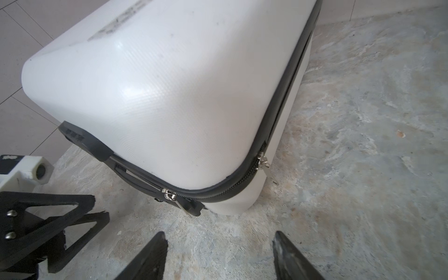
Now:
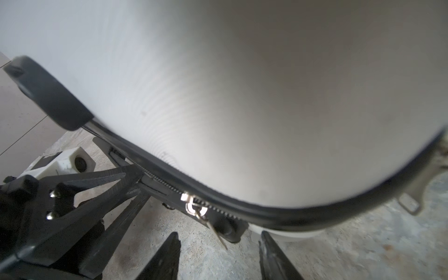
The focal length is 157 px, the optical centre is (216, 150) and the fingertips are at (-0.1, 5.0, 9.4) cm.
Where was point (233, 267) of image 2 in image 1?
[205, 234]
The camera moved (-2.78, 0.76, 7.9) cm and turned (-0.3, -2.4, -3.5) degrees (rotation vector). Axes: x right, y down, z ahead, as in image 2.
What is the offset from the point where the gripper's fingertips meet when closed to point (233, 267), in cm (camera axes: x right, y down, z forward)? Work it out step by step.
In image 1: (205, 234)
Lens distortion: small
With the camera's turn undone = (205, 234) rotated by (0.3, 2.4, 3.5) degrees = (207, 232)
Shift in y = 232 − 267 = -35 px
Pixels from centre = 232 − 150 = 82 px
Depth = (focal length × move down − pixels from centre × move ahead) ÷ shift = (157 × 0.76 − 82 × 7.9) ÷ (-35) = (119.32 − 647.8) ÷ (-35) = -528.48 ÷ (-35) = 15.1 cm
Right of the camera ≈ 1.7 cm
Down from the camera ≈ 10.5 cm
Offset = (right, down, depth) − fingertips = (1.7, 10.5, 15.1) − (-0.1, 5.0, 9.4) = (1.8, 5.5, 5.7) cm
Between the fingers? no
